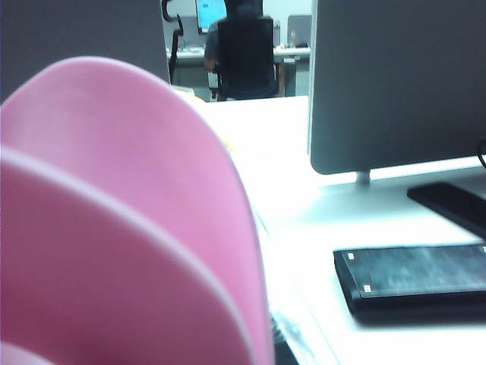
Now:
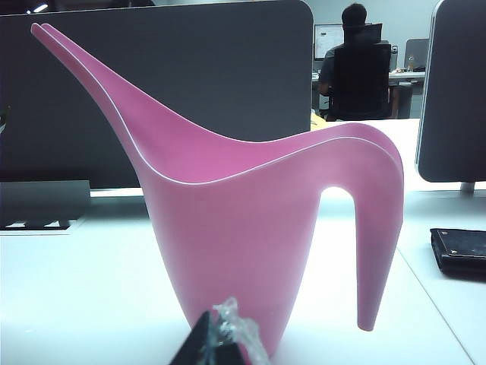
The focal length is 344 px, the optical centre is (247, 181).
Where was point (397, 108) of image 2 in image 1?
[284, 85]
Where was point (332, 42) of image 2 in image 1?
[215, 15]
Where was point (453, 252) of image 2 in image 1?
[366, 287]
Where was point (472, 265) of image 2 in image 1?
[391, 304]
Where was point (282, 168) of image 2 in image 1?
out of view
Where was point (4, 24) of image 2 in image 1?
out of view
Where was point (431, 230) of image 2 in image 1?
[334, 254]
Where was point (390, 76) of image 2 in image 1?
[275, 52]
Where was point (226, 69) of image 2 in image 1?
[22, 32]
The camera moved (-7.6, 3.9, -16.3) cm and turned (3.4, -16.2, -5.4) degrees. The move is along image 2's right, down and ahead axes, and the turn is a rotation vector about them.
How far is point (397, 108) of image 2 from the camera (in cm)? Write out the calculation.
Same point in image 1: (284, 85)
Lens distortion: small
Without the rotation = (284, 85) rotated by (-3.4, 16.2, 5.4) degrees = (396, 109)
Parallax in x = 396 - 397 = -1 px, too small to triangulate
Depth ≈ 348.8 cm
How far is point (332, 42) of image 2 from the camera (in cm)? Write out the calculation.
Same point in image 1: (215, 15)
Lens distortion: small
Without the rotation = (215, 15) rotated by (-3.4, 16.2, 5.4) degrees = (327, 39)
Parallax in x = 327 - 332 = -5 px, too small to triangulate
Depth ≈ 353.9 cm
